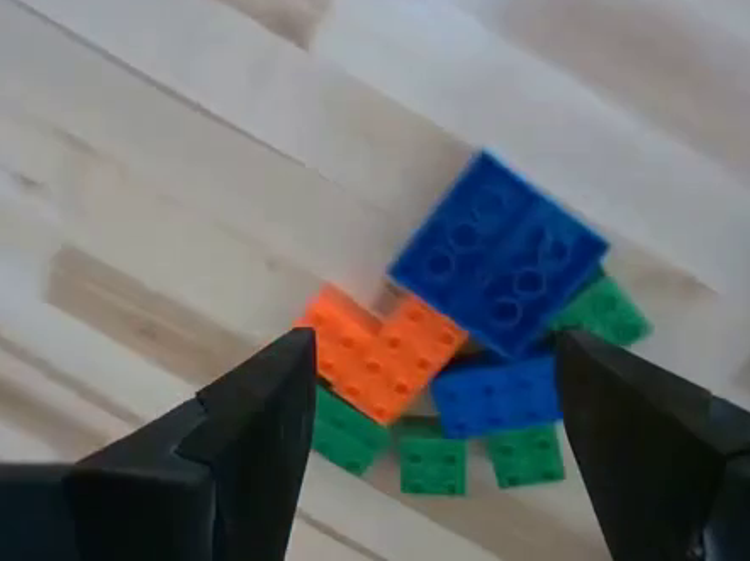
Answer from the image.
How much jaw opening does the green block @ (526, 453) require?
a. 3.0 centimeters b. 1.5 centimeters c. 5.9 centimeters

a

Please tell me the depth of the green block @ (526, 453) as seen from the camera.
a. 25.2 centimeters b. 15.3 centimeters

a

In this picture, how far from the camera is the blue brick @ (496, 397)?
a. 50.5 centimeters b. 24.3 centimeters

b

